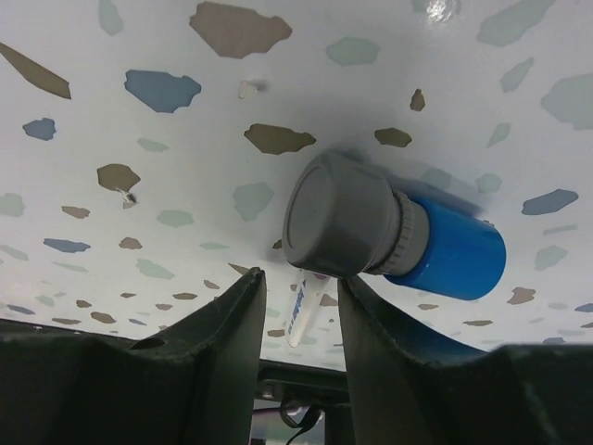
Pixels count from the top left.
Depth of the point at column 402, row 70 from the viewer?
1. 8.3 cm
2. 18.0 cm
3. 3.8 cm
1
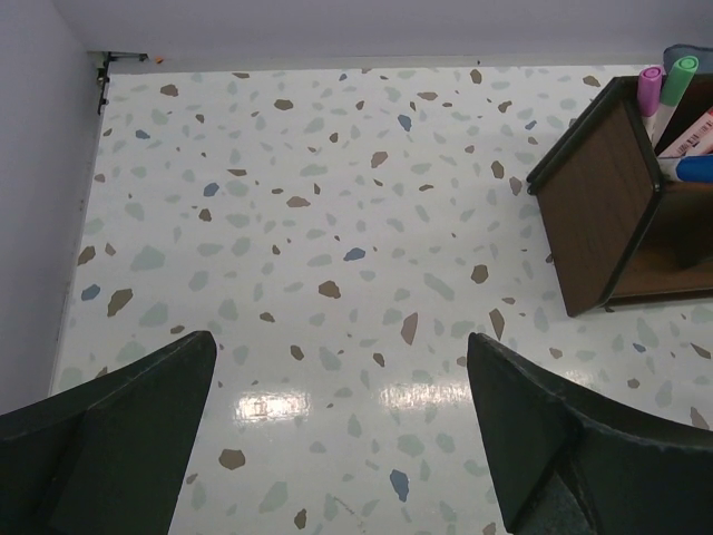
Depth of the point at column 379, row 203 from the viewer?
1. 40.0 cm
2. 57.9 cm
1
